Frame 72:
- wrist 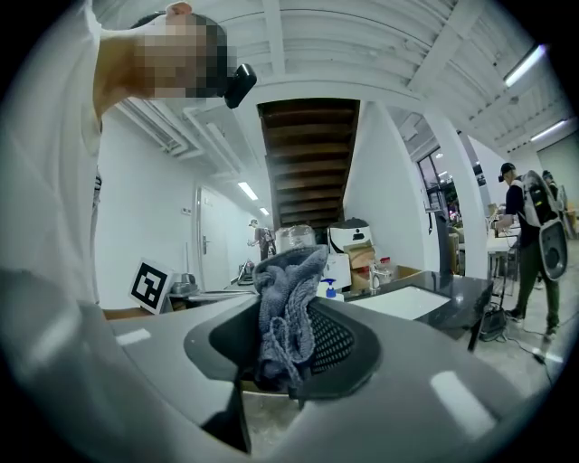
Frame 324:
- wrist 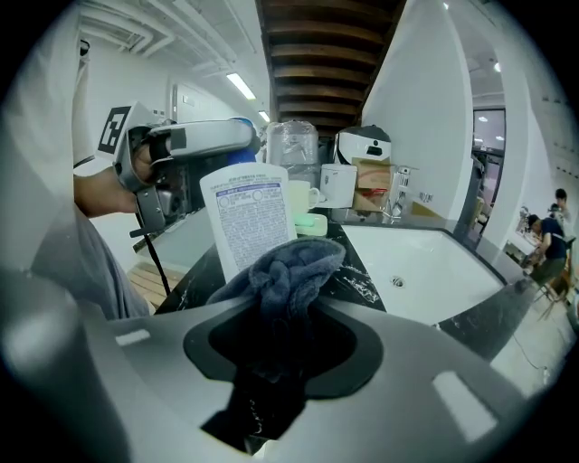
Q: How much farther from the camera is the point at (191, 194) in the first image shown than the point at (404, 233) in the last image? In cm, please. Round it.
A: 159 centimetres
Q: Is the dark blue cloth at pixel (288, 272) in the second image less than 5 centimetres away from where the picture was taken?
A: No
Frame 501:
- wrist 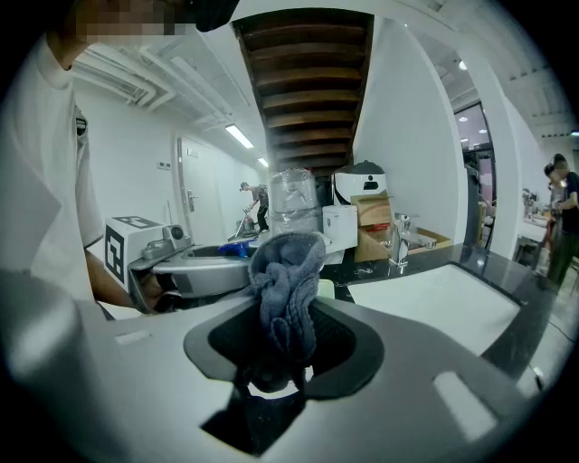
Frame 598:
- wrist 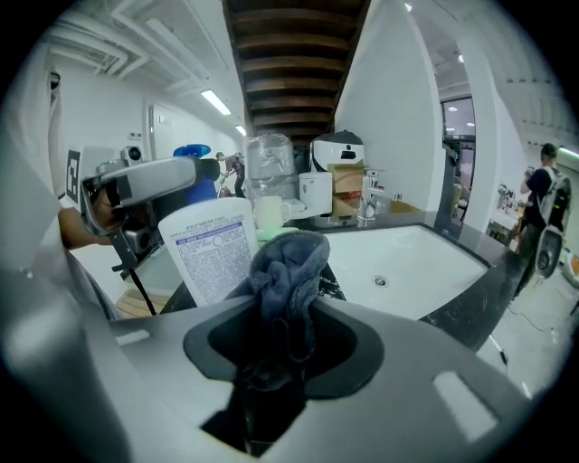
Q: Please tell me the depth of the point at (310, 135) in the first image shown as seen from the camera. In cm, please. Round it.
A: 160 centimetres
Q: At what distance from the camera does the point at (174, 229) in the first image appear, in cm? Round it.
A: 154 centimetres
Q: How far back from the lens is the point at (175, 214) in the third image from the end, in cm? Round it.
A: 14 centimetres
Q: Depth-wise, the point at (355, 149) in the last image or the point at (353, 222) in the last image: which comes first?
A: The point at (353, 222) in the last image
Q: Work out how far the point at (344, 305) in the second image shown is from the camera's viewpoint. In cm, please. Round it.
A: 7 centimetres
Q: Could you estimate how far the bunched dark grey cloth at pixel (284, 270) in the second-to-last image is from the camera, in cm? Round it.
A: 9 centimetres
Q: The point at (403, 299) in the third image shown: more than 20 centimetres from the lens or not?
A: Yes
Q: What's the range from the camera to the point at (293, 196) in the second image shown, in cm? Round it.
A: 37 centimetres
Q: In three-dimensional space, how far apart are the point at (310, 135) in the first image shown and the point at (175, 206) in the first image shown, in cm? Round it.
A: 209 centimetres
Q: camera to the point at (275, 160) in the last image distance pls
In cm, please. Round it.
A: 128 centimetres
